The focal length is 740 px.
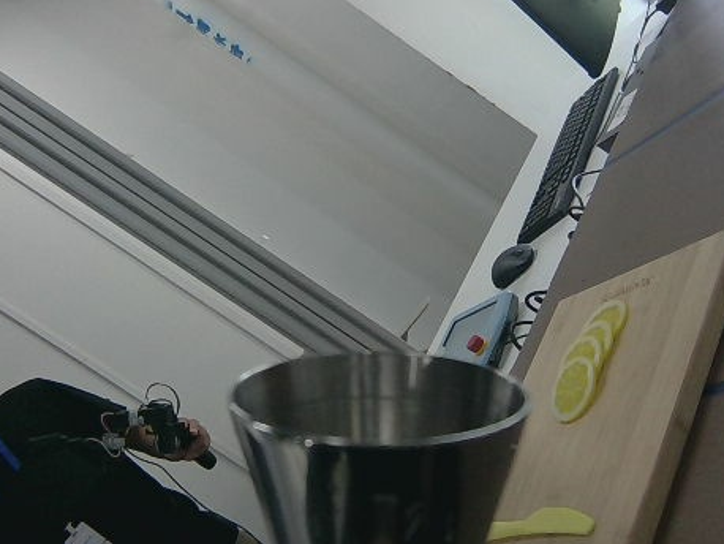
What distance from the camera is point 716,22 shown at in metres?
0.919

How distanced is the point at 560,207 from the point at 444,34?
1.450 m

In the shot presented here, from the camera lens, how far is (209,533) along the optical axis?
1.655 metres

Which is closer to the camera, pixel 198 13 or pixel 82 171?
pixel 82 171

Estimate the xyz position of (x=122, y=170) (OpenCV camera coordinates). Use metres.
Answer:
(-0.242, -0.103, 0.730)

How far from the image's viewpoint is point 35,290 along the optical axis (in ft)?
8.234

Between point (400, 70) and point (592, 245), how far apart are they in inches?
74.15

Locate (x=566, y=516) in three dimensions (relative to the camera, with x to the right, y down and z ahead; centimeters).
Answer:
(14.6, 17.5, 54.0)

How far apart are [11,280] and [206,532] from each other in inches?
52.24

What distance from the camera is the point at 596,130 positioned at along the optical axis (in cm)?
144.2

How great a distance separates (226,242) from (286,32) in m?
2.116

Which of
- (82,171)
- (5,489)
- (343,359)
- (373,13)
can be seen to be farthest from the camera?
(373,13)

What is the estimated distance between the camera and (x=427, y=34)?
2.559 metres

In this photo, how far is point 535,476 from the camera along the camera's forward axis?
0.616 metres

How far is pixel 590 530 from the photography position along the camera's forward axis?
1.664ft

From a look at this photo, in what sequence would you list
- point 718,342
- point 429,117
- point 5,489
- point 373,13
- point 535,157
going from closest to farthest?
point 718,342 < point 5,489 < point 535,157 < point 373,13 < point 429,117

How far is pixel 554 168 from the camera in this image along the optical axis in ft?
4.926

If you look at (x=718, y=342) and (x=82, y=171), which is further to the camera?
(x=82, y=171)

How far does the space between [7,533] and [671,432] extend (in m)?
1.047

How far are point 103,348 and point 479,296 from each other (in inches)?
61.89

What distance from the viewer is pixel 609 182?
922 millimetres

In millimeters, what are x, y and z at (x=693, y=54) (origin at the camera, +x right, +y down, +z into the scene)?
(407, -268, 927)

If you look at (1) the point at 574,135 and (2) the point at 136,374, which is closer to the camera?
(1) the point at 574,135
